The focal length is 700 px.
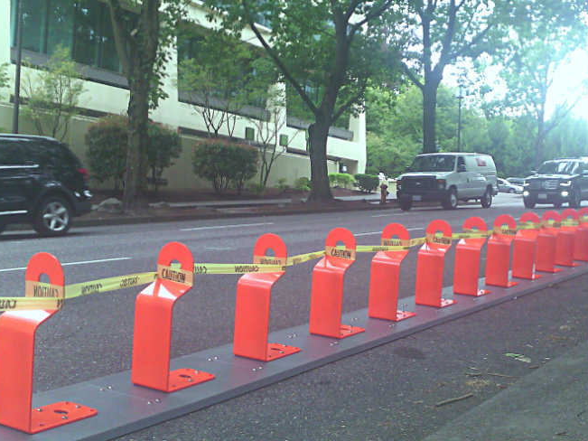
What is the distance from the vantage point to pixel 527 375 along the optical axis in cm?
532

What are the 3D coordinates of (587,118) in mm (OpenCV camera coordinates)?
(31751, -10991, 74979)

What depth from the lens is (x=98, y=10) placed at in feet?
106

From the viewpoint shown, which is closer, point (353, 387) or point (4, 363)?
point (4, 363)

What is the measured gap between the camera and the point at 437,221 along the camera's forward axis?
760cm

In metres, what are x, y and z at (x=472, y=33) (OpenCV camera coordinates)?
(8.80, -9.18, 34.22)

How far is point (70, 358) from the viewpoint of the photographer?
5.70 meters

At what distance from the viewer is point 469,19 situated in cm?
3347

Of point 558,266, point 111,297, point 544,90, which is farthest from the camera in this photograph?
point 544,90

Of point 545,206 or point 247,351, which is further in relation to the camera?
point 545,206

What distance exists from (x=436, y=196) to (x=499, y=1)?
9.43m

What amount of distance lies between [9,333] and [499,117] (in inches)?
2502

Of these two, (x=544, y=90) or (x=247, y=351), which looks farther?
(x=544, y=90)

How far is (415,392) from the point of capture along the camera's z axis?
498 centimetres

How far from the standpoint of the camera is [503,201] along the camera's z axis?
129 ft

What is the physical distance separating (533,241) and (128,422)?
6855mm

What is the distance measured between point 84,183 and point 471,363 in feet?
41.1

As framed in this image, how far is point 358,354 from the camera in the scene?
5.95 m

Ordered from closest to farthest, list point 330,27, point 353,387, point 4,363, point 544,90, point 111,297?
1. point 4,363
2. point 353,387
3. point 111,297
4. point 330,27
5. point 544,90

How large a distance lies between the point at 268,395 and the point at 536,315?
396 centimetres

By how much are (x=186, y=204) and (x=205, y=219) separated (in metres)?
4.86

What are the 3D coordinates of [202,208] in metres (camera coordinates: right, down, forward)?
(-3.21, -0.43, 24.67)

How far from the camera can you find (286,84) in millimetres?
35638
